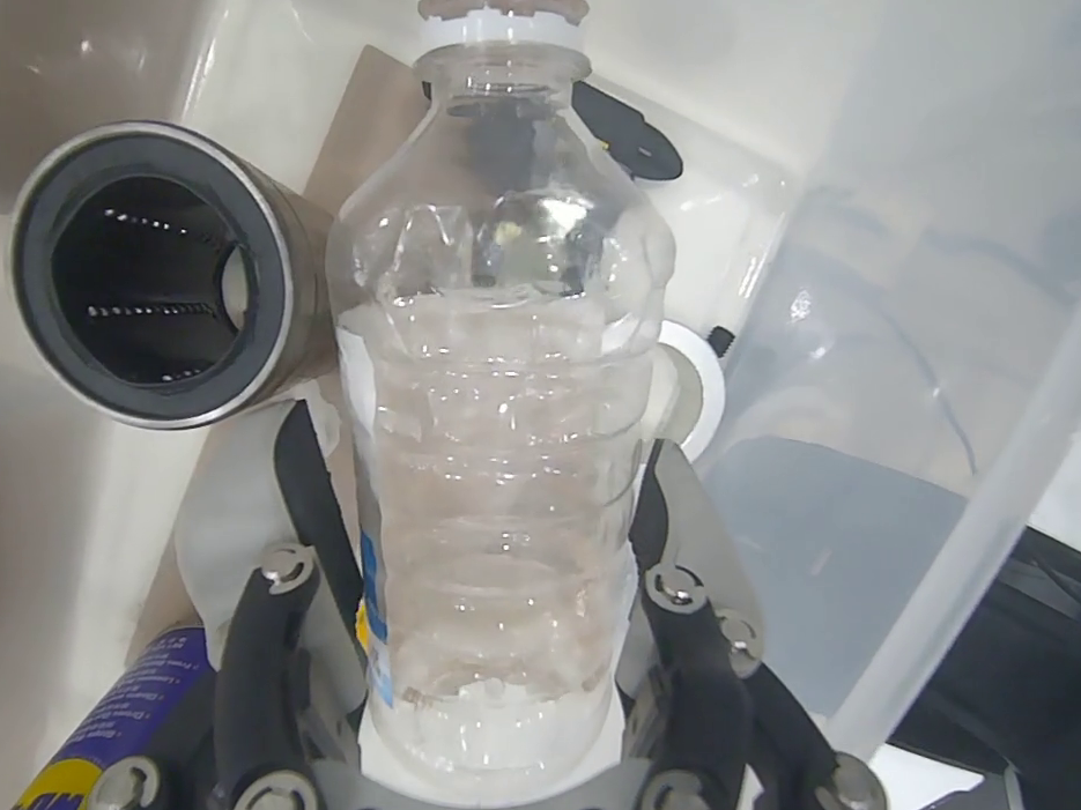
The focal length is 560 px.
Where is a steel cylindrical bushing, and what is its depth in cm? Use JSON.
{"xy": [156, 272], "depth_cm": 11.0}
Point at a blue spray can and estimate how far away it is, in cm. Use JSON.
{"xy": [64, 805], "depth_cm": 11.8}
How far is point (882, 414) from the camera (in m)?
0.114
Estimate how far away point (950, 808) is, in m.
0.682
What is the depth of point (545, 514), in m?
0.093
